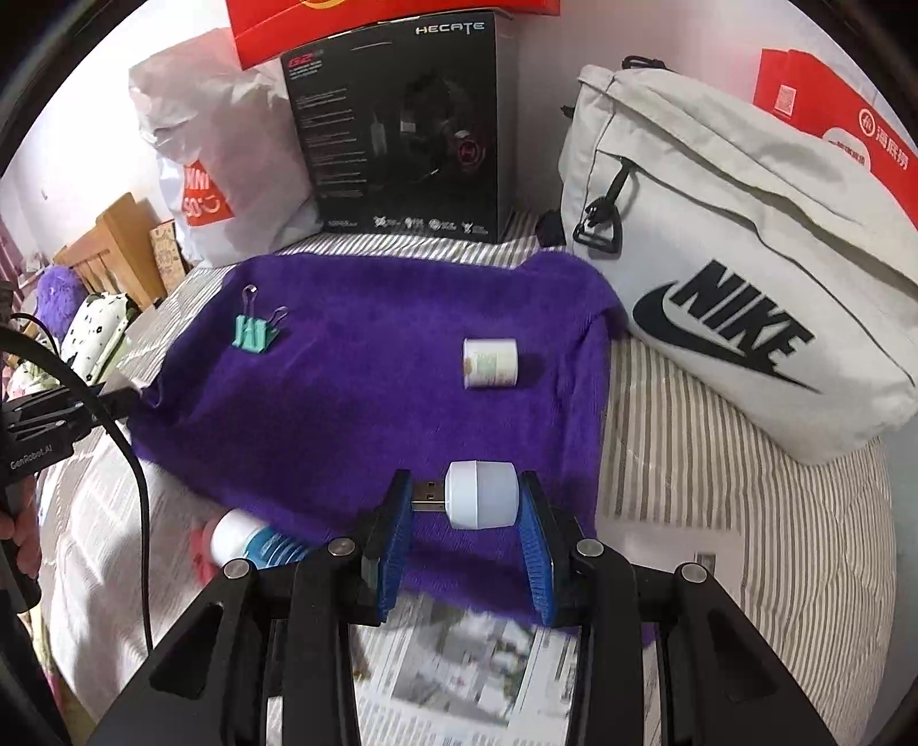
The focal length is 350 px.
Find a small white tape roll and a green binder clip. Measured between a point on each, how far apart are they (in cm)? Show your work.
Small white tape roll: pixel (491, 362), depth ~ 20.6 cm
Green binder clip: pixel (253, 332), depth ~ 25.3 cm
Difference in the image plane ~ 19.5 cm
Depth difference = 25.3 - 20.6 = 4.7 cm
Total distance = sqrt(difference in the image plane**2 + depth difference**2) = sqrt(19.5**2 + 4.7**2) = 20.1 cm
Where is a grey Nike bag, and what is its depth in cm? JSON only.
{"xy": [735, 299], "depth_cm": 16.0}
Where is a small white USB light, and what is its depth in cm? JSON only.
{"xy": [479, 494], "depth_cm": 10.6}
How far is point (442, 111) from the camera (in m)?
0.227
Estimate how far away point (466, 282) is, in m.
0.253
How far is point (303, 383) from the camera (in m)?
0.237
